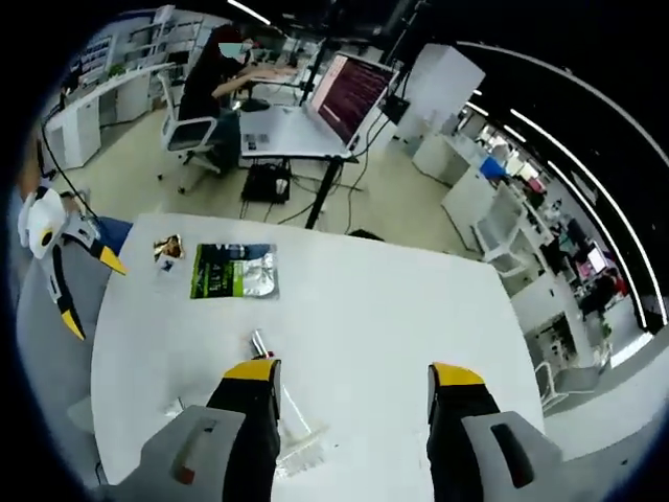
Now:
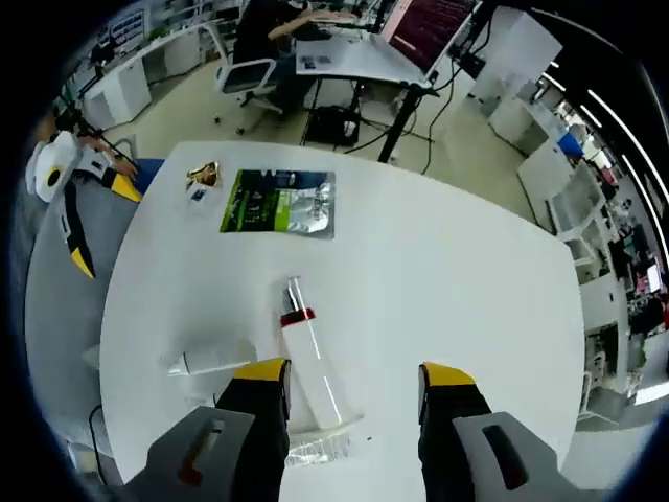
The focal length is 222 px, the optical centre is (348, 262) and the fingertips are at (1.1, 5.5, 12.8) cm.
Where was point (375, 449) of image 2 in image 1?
[344, 454]
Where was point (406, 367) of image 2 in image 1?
[365, 387]
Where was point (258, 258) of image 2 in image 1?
[224, 318]
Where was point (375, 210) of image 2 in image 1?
[311, 272]
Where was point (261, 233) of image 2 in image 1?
[224, 298]
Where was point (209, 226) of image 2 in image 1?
[180, 294]
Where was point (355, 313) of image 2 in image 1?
[308, 352]
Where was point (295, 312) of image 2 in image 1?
[260, 355]
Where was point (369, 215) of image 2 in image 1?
[306, 277]
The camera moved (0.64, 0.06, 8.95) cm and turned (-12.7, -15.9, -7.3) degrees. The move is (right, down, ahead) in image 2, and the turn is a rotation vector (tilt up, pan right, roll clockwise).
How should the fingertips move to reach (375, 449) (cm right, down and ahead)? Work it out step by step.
Same point in image 1: (344, 454)
Lens distortion: too large to triangulate
Estimated depth ~ 20.3 cm
Right of the camera ~ 3.4 cm
Down from the camera ~ 23.4 cm
From the fingertips = (right, down, depth) - fingertips = (3.4, 23.4, 20.3) - (1.1, 5.5, 12.8) = (2.3, 17.9, 7.5) cm
If I closed now, would that point be between the fingertips? no
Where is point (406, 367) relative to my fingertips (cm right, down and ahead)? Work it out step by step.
Same point in image 1: (365, 387)
Lens distortion: too large to triangulate
Estimated depth ~ 25.0 cm
Right of the camera ~ 7.2 cm
Down from the camera ~ 13.2 cm
From the fingertips = (right, down, depth) - fingertips = (7.2, 13.2, 25.0) - (1.1, 5.5, 12.8) = (6.1, 7.7, 12.2) cm
If I closed now, would that point be between the fingertips? no
